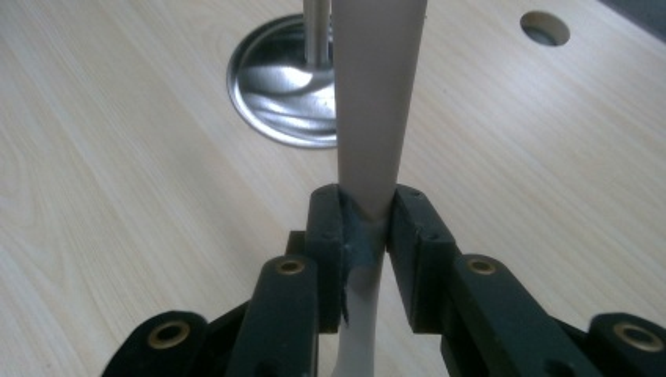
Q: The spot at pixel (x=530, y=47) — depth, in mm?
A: approximately 327 mm
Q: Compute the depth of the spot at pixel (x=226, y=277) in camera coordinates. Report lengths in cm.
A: approximately 21.9 cm
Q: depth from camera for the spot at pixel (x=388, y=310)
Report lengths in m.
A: approximately 0.217 m
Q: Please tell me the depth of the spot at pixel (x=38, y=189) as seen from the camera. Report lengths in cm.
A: approximately 23.4 cm
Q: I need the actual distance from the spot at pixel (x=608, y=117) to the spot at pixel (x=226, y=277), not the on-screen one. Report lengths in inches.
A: approximately 13.5 in
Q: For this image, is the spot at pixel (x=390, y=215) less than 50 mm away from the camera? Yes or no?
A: no
